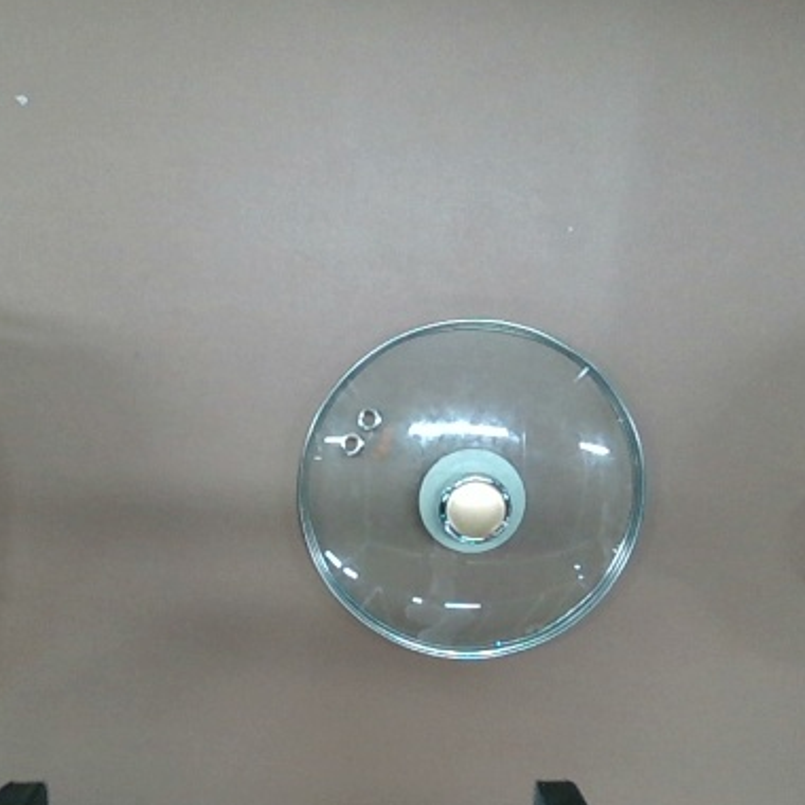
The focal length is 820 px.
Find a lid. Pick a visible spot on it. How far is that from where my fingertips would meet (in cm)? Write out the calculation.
Where the fingertips would meet: at (294, 800), depth ≈ 16.4 cm
Lid: at (473, 479), depth ≈ 53.8 cm
Forward = object depth − fingertip depth = 53.8 − 16.4 = 37.4 cm
Right of the fingertips ≈ 9.4 cm
Down from the fingertips ≈ -6.9 cm
Total distance = √(forward² + right² + down²) = √(37.4² + 9.4² + (-6.9)²) = 39.2 cm
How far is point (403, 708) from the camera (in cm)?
60.5
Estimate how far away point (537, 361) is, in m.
0.558
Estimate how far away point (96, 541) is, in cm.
59.3
